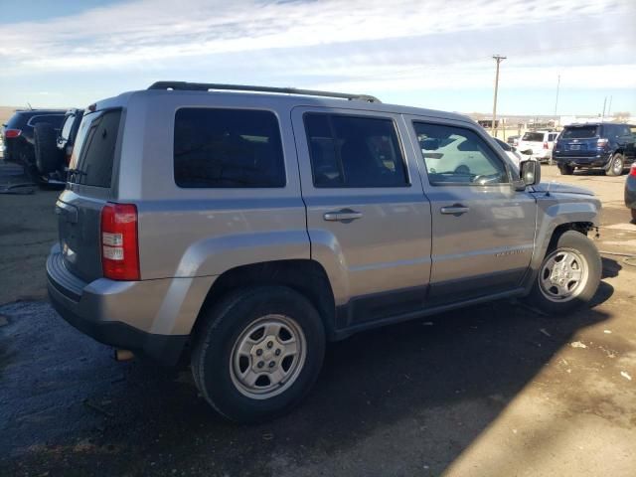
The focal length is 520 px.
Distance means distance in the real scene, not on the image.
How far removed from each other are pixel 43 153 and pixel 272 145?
4.28 metres

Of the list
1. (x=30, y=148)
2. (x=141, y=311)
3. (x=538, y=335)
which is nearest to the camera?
(x=141, y=311)

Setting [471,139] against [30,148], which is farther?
[30,148]

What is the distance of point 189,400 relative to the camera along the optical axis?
11.0ft

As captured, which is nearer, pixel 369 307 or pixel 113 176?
pixel 113 176

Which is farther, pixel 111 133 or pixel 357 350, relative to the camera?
pixel 357 350

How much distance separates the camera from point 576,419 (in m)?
3.19

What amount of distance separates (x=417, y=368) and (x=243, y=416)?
1418 mm

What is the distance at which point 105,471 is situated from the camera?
268 cm

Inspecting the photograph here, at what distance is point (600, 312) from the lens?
5012 millimetres

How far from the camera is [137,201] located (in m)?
2.67

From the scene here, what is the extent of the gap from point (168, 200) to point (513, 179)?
284cm

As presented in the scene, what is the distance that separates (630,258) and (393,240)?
16.5ft

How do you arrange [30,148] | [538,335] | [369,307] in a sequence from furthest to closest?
[30,148]
[538,335]
[369,307]

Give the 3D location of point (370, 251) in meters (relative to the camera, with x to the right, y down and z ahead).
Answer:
(0.34, 0.09, 3.41)

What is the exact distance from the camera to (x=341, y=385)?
3611mm

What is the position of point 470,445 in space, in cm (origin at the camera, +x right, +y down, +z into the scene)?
(85, 116, 292)

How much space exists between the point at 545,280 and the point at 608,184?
553 inches

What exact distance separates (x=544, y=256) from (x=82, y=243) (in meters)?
3.69

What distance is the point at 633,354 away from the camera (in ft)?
13.4

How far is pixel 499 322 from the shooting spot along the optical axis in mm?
4770

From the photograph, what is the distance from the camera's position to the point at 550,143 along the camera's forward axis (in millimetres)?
24656

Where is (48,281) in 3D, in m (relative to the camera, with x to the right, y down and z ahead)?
(-1.74, 0.28, 3.37)
